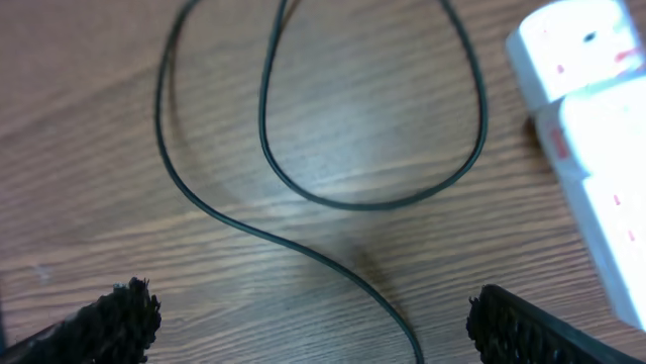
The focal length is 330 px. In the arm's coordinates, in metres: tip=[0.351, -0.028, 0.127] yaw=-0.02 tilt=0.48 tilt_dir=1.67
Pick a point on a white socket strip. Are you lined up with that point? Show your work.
White socket strip: at (596, 152)
Where the gripper would land: (332, 239)
Offset right in the image ≈ 0.139 m
Offset up in the image ≈ 0.054 m
Image right, in the arm's axes = (cos(yaw), sin(yaw)) = (cos(-0.02), sin(-0.02)) = (1.000, -0.020)
Image up, in the arm's axes = (-sin(yaw), cos(yaw)) = (0.020, 1.000)
Move = offset right × image right + offset up × image up = 0.139 × (1.000, -0.020) + 0.054 × (0.020, 1.000) = (0.140, 0.051) m
New position = tip + move = (0.351, -0.028) + (0.140, 0.051) = (0.491, 0.023) m
Length of the move = √(0.140² + 0.051²) = 0.149 m
Lined up (within 0.02 m)? 0.149 ≥ 0.02, so no
